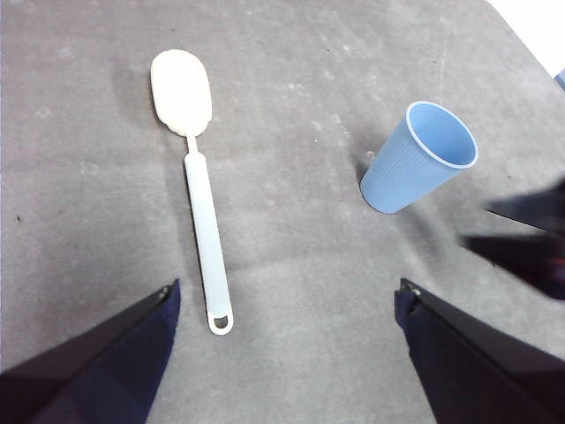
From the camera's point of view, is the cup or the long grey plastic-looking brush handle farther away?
the cup
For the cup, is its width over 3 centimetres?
yep
